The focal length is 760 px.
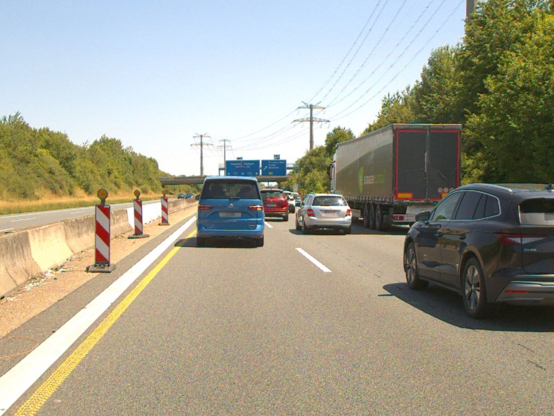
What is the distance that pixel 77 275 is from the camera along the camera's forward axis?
44.1ft

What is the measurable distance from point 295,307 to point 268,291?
1656 mm

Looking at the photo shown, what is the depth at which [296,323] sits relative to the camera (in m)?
8.79

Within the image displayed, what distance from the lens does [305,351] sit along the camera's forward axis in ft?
23.9

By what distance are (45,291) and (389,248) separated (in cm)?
1121

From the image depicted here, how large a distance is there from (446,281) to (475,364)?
374 centimetres

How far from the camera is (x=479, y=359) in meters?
7.08

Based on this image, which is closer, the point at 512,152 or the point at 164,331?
the point at 164,331

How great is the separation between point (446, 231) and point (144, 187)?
1524 centimetres

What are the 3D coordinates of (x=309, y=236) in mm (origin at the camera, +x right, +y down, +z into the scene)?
(1109, 906, 25653)

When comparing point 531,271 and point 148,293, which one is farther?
point 148,293

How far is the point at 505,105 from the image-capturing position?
41.0 meters

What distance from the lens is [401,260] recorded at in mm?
16921

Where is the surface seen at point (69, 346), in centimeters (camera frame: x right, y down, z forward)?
(-202, 128, 736)

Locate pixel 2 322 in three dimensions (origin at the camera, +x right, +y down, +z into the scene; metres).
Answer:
(-3.16, 1.26, 8.66)

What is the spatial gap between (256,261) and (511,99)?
2760 cm

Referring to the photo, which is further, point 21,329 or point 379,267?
point 379,267

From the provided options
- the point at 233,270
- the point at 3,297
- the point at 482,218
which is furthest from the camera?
the point at 233,270

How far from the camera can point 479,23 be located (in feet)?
186

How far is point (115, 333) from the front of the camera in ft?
26.5

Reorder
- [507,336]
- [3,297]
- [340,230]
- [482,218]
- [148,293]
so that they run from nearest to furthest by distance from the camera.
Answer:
[507,336] < [482,218] < [3,297] < [148,293] < [340,230]

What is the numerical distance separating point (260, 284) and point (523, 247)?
5.03m

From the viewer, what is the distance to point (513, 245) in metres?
8.65
